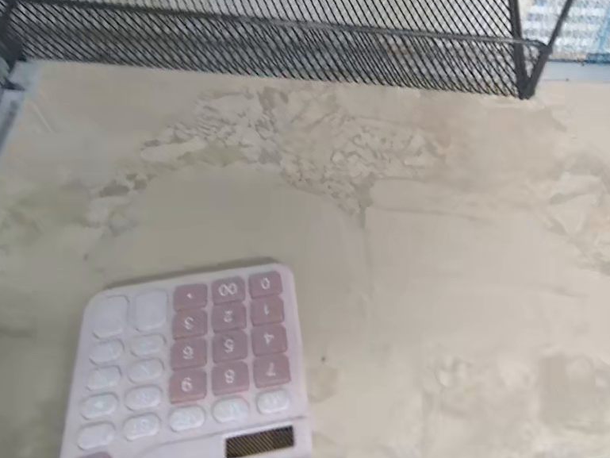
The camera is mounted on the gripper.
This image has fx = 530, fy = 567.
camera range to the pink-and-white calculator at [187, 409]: 28 cm
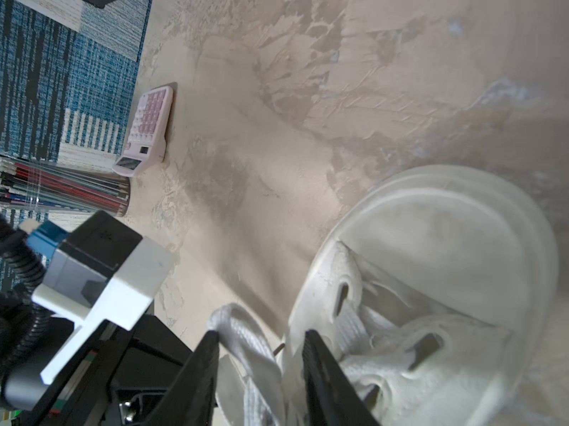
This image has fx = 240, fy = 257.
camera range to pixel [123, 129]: 55 cm
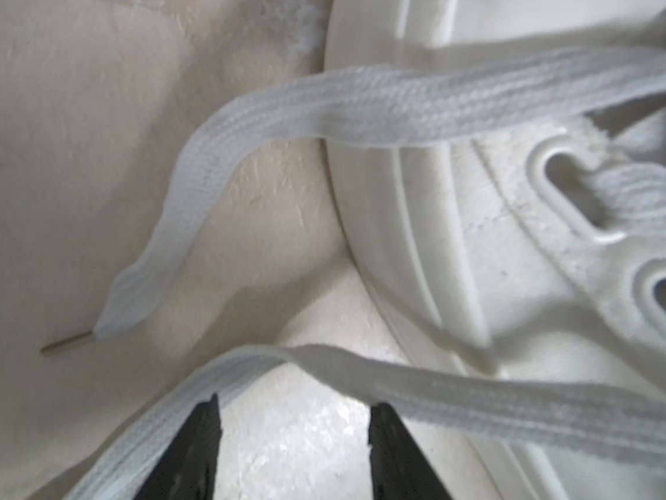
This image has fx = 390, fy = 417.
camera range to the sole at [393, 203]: 9 cm
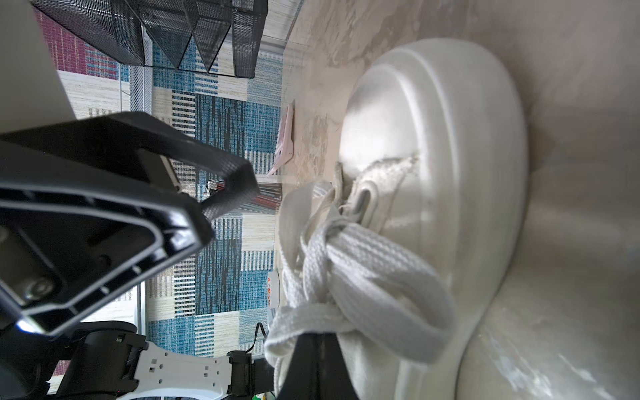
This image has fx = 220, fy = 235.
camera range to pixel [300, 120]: 43 cm
